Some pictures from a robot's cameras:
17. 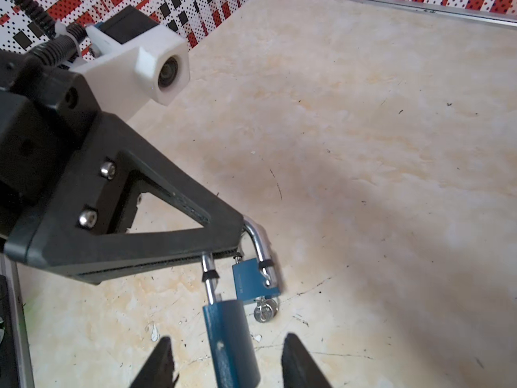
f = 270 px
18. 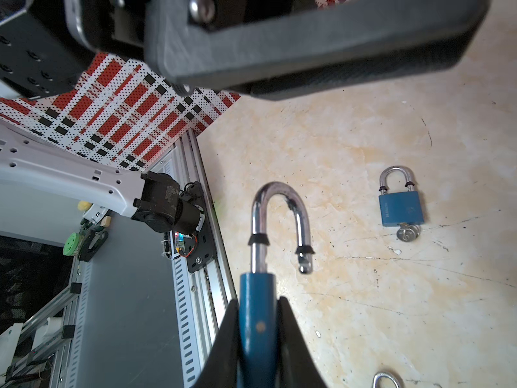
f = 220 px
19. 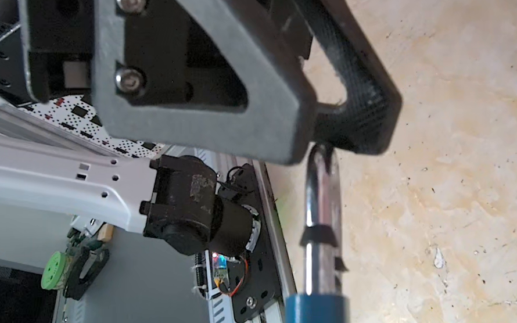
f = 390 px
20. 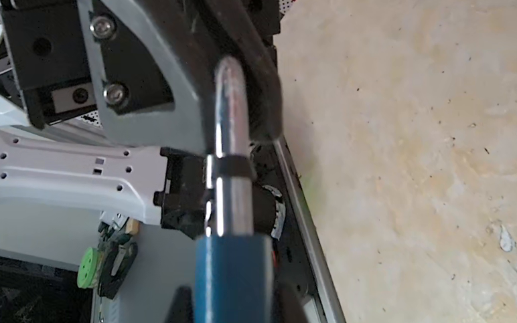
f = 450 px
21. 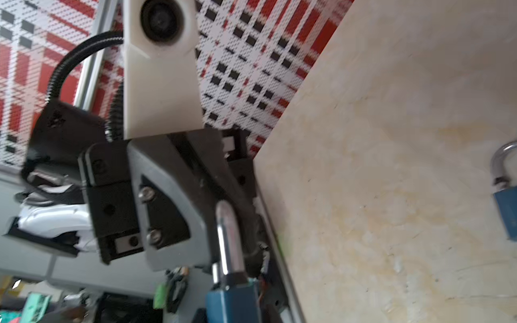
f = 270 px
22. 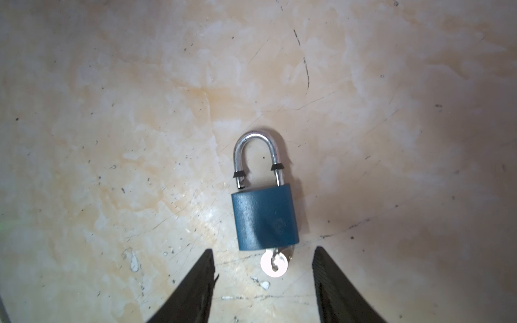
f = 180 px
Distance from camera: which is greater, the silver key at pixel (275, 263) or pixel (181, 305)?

the silver key at pixel (275, 263)

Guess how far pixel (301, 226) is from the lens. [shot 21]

approximately 46.8 centimetres

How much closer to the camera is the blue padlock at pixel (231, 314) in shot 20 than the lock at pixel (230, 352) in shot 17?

2.2 centimetres

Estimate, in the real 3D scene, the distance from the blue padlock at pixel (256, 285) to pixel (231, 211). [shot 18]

approximately 37.9 centimetres

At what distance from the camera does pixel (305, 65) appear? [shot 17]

approximately 44.2 centimetres

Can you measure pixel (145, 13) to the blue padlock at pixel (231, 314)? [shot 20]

approximately 6.5 centimetres

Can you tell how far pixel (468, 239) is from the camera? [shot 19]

approximately 31.7 centimetres

